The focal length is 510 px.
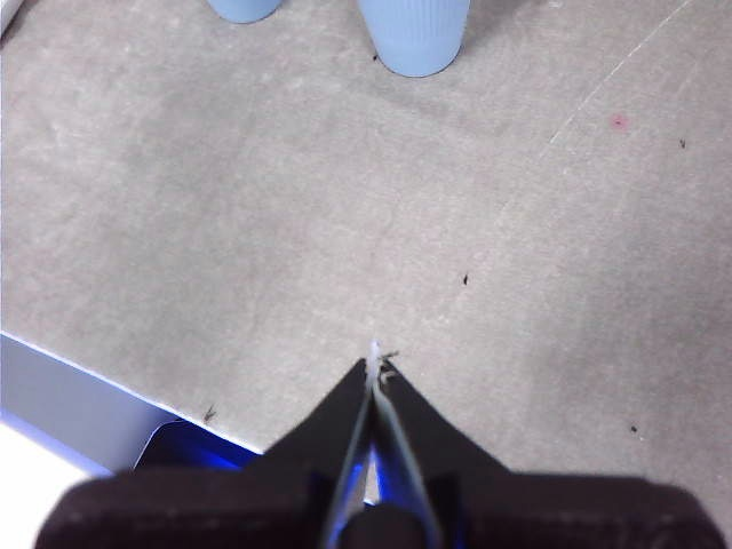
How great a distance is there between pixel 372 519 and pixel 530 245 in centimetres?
25.3

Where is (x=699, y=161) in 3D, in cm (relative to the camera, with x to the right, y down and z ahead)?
(18.5, -6.3, 29.5)

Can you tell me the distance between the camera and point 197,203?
0.333 metres

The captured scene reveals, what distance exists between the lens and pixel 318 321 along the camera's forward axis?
0.983ft

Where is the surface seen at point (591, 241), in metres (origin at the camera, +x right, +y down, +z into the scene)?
(0.122, -0.017, 0.291)

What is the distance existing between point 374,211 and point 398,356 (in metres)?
0.090

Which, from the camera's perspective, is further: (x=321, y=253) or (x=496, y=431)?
(x=321, y=253)

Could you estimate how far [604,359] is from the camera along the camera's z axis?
27.2cm

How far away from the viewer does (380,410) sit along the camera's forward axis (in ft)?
0.357

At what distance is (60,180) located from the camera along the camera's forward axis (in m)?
0.352

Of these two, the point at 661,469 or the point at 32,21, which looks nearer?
the point at 661,469

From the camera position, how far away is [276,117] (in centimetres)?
34.3

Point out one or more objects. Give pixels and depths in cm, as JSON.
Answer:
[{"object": "cups", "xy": [414, 34], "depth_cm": 28.7}]

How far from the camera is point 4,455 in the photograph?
0.307 meters

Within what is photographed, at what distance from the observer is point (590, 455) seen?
0.260 m

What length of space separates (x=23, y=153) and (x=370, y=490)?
12.92 inches

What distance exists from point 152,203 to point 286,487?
1.051 ft

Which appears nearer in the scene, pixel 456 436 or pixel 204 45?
pixel 456 436
